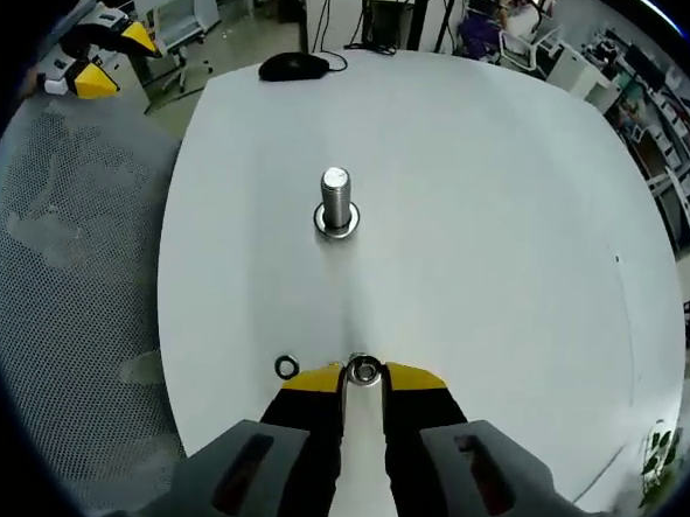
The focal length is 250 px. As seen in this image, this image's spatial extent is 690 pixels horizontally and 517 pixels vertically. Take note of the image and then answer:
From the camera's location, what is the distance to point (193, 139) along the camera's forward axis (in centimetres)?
25.6

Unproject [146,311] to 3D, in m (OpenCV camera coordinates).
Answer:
(-0.204, 0.054, 0.188)

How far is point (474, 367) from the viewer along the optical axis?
0.165 meters

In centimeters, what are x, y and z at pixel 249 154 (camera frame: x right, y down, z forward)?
(-10.5, -11.3, 23.9)

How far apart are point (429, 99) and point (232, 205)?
0.285 m

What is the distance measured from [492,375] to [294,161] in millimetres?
270

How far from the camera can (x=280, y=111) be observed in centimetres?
26.5

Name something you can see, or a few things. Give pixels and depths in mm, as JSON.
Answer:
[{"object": "white table", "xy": [490, 211], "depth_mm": 213}, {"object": "washer", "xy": [364, 372], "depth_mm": 122}, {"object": "threaded stud", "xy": [335, 197], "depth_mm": 154}]

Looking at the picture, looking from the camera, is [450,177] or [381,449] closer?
[381,449]

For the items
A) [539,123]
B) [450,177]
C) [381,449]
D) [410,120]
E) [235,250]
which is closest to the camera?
[381,449]

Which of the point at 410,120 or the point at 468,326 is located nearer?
the point at 468,326

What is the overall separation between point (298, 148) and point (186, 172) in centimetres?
14.0

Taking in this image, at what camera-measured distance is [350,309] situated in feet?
0.601

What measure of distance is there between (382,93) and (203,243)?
0.935ft

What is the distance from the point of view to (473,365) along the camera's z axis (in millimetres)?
166

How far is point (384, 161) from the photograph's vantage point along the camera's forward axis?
23.2 centimetres

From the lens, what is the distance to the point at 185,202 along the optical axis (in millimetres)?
220

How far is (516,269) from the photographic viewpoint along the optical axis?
193 mm
